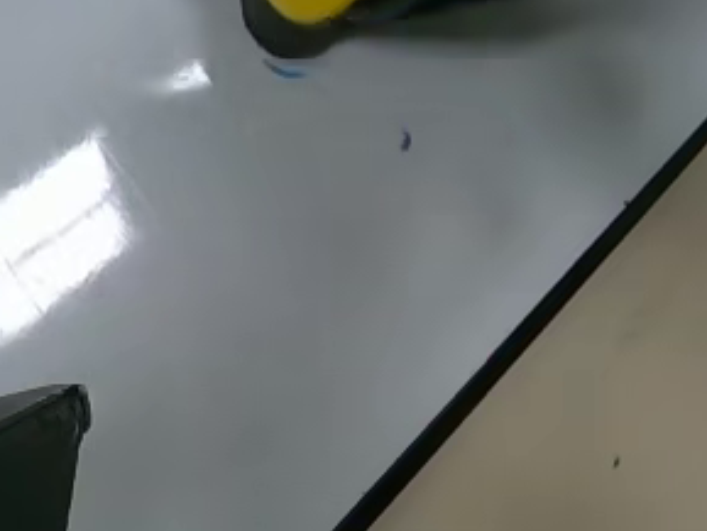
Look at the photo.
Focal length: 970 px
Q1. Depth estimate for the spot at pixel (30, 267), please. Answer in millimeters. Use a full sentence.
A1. The spot at pixel (30, 267) sits 158 mm from the camera.

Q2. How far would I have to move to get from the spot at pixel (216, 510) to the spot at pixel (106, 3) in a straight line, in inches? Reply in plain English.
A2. Straight-line distance, the spot at pixel (216, 510) to the spot at pixel (106, 3): 3.7 in.

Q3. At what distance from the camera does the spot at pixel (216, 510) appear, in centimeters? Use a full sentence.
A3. In this image, the depth of the spot at pixel (216, 510) is roughly 16.1 cm.

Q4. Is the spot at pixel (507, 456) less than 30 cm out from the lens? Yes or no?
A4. Yes.

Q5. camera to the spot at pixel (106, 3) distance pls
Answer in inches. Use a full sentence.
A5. The spot at pixel (106, 3) appears at a camera distance of 7.1 in.

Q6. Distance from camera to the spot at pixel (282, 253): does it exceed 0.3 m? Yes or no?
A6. No.

